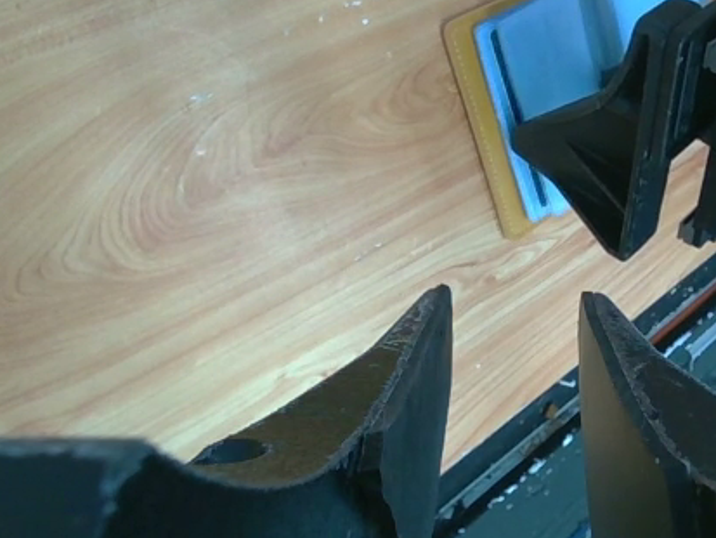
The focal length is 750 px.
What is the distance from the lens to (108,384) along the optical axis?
0.275 meters

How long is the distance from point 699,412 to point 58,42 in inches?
8.76

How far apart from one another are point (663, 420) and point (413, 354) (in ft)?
0.124

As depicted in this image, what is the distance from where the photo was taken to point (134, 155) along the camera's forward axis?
0.261 meters

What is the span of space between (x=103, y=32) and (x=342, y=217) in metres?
0.104

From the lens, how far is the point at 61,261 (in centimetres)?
26.0

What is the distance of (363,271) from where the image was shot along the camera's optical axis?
31.2 cm

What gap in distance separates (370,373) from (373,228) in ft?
0.690

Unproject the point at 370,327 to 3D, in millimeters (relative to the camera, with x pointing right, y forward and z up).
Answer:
(6, 320, -24)

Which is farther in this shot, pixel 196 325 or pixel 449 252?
pixel 449 252

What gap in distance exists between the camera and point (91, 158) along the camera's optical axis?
25.6 cm

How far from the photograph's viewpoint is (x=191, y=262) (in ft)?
0.914

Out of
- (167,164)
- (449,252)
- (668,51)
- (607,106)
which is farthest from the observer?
(449,252)

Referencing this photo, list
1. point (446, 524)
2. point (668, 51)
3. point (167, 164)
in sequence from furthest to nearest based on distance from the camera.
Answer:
point (446, 524)
point (167, 164)
point (668, 51)

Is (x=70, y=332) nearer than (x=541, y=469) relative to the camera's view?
Yes

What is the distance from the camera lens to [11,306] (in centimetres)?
25.6

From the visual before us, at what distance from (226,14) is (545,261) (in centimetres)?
18.5

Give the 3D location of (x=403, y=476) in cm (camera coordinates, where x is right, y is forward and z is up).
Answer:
(0.5, 8.2, -2.2)

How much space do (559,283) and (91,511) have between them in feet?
1.147

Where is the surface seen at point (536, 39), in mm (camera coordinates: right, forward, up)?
(77, 313, 100)

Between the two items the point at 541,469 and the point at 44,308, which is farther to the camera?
the point at 541,469

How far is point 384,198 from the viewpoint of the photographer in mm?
309

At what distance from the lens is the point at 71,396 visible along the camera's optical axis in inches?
10.68
